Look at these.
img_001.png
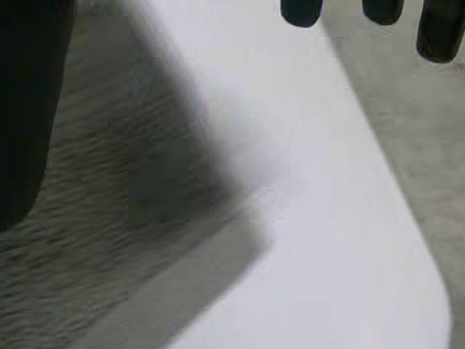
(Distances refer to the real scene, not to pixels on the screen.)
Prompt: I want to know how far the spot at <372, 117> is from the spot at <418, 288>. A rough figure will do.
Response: Approx. 19 centimetres.

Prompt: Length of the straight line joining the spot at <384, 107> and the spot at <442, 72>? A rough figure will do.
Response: Approx. 7 centimetres.

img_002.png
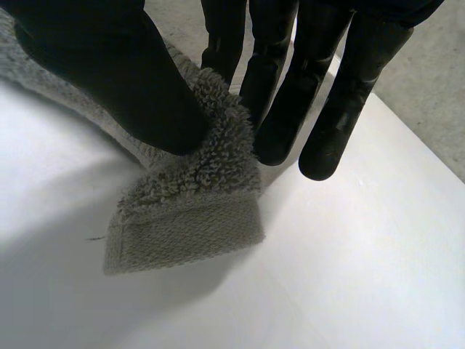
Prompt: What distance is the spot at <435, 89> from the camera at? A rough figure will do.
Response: Approx. 53 centimetres.

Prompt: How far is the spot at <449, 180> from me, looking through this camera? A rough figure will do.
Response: Approx. 51 centimetres.

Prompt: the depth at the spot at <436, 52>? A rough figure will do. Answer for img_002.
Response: Approx. 51 centimetres.

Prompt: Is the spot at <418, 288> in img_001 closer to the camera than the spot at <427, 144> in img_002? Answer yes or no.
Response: Yes.

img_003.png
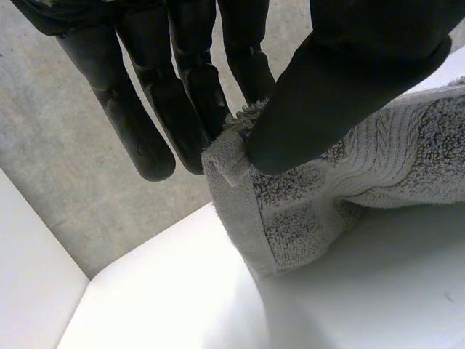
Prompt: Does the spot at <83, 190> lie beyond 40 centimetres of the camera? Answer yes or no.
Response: Yes.

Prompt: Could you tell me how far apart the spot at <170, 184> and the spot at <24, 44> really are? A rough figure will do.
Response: Approx. 39 centimetres.

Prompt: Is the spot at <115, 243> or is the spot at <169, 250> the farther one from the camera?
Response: The spot at <115, 243>.

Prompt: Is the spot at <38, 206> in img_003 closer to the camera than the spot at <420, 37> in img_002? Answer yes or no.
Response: No.

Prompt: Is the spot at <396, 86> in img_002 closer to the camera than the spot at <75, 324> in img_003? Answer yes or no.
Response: No.

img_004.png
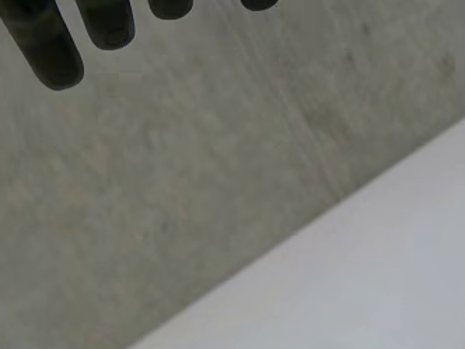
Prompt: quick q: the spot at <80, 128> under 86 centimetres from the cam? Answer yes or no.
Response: Yes.

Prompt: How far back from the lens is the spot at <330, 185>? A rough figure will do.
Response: Approx. 70 centimetres.

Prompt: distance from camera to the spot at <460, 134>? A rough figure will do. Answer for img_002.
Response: Approx. 53 centimetres.

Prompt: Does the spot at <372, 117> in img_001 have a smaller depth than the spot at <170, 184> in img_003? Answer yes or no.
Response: Yes.

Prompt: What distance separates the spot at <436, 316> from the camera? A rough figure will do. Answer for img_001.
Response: Approx. 47 centimetres.

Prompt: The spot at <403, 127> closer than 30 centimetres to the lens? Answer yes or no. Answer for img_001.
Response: No.

